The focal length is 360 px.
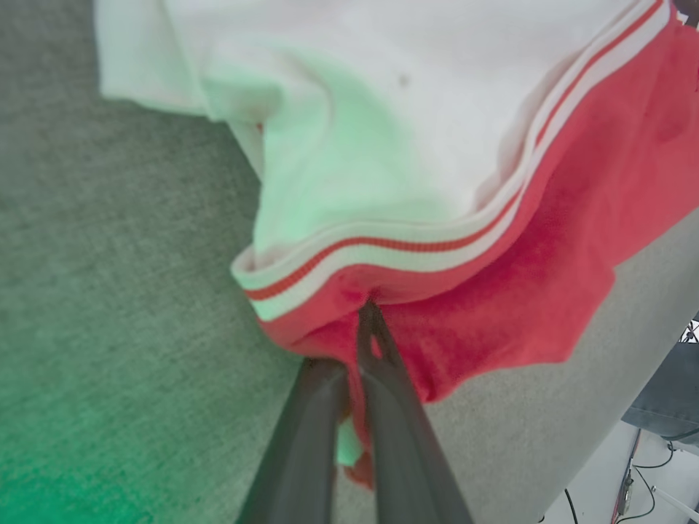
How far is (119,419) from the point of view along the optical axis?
0.07 m

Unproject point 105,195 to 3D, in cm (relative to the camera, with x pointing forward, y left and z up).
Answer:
(6.4, 4.4, 1.2)

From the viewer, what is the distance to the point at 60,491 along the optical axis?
0.07 meters

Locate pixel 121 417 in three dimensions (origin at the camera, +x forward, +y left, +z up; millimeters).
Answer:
(72, 46, -32)

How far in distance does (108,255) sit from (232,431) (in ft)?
0.16

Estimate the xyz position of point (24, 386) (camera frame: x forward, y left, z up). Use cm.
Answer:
(6.4, 5.9, -2.3)

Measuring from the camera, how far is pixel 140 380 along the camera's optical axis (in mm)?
72

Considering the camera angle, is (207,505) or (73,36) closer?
(73,36)

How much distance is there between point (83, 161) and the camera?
0.201 ft

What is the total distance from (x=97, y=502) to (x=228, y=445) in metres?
0.03

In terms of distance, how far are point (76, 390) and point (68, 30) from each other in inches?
2.54

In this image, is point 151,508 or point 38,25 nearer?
point 38,25

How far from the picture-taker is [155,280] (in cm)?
7.0

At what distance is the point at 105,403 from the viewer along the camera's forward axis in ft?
0.23

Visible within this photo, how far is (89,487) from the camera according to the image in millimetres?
74

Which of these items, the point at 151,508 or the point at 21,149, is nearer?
the point at 21,149

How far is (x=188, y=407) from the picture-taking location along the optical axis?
78mm

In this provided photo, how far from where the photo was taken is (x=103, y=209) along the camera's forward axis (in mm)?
64

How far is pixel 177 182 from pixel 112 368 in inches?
1.52

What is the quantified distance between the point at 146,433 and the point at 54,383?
0.80 inches
